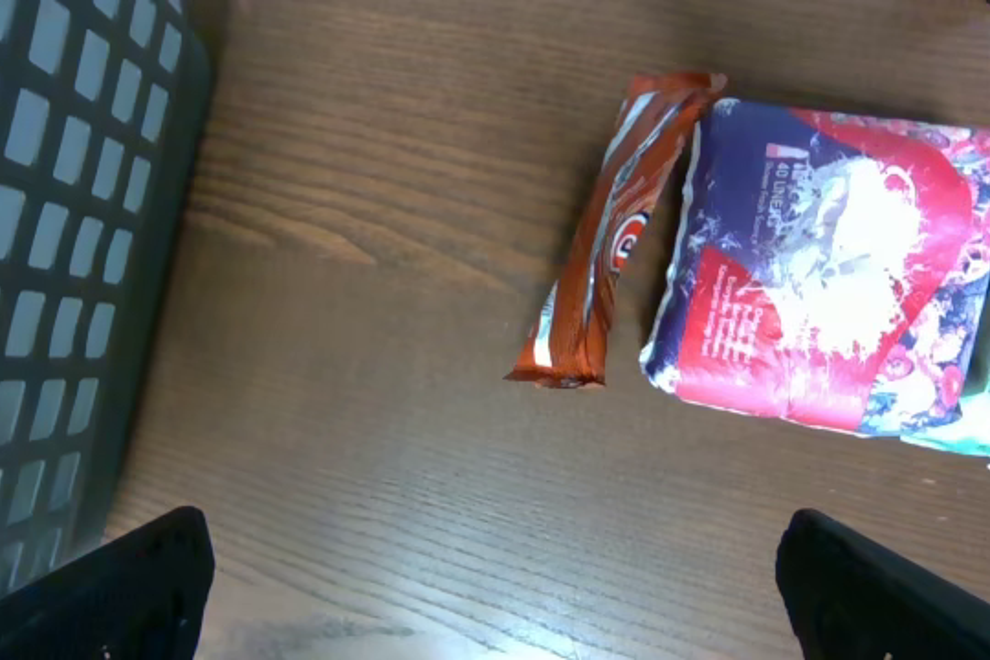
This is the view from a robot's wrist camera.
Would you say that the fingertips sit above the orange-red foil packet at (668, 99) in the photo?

No.

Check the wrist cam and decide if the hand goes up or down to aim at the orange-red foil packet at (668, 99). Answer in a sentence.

In the camera picture, the jaws need to travel toward the orange-red foil packet by going up.

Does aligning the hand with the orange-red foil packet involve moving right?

Yes

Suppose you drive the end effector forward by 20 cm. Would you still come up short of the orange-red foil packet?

Yes

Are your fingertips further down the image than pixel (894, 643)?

No.

